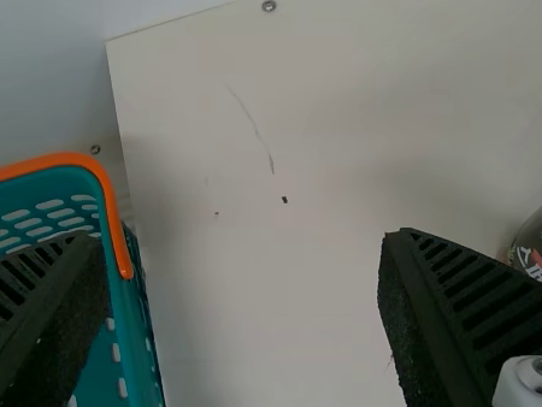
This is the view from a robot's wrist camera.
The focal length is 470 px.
Prompt: Need to know the nearer one: the spot at pixel (x=418, y=304) or the spot at pixel (x=251, y=276). Tell me briefly.
Response: Closer: the spot at pixel (x=418, y=304)

Prompt: Taking 0.6 m as the threshold, is the spot at pixel (x=109, y=201) beyond it from the camera?
Response: nope

Prompt: Say the depth of the spot at pixel (x=201, y=237). Tell me briefly.
Response: Roughly 0.389 m.

Prompt: Would the spot at pixel (x=204, y=372) be more than 0.6 m from the camera in this shot?
Response: nope

Prompt: Please tell me whether the spot at pixel (x=454, y=340) or the spot at pixel (x=272, y=140) is farther from the camera. Tell me briefly.
Response: The spot at pixel (x=272, y=140), by depth.

